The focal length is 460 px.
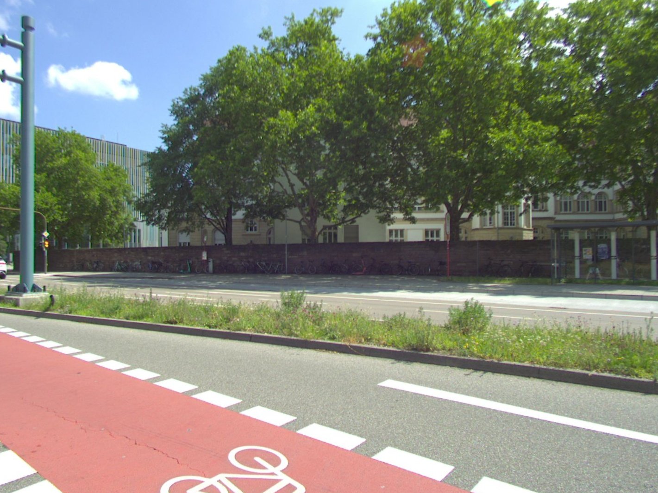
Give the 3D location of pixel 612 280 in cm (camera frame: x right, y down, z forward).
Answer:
(1295, 151, 2256)

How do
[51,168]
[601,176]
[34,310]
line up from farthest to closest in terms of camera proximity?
[51,168] → [601,176] → [34,310]

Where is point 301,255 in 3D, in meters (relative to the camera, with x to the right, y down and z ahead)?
(-2.03, 0.62, 33.70)

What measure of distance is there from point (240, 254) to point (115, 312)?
87.3 feet

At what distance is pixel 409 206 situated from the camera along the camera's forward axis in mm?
35455

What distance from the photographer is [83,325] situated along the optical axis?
8854mm

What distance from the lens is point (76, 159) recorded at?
45.8 m

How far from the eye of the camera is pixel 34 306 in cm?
1080

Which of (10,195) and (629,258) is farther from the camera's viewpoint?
(10,195)

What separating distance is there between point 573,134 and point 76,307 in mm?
25914

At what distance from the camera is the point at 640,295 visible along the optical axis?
16.5 metres

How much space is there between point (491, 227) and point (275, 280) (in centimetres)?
3621

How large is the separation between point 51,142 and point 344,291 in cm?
4286

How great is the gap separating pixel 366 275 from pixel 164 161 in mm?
16457

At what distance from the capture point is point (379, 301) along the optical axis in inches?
646

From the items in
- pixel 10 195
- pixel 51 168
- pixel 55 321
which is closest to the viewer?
pixel 55 321

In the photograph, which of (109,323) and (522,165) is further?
(522,165)

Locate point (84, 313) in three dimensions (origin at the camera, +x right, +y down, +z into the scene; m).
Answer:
(-5.22, 1.40, 9.44)

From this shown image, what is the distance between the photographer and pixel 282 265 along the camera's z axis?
34.3 metres

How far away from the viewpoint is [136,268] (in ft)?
131

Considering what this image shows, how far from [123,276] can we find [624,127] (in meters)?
34.7

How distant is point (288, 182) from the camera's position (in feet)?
117
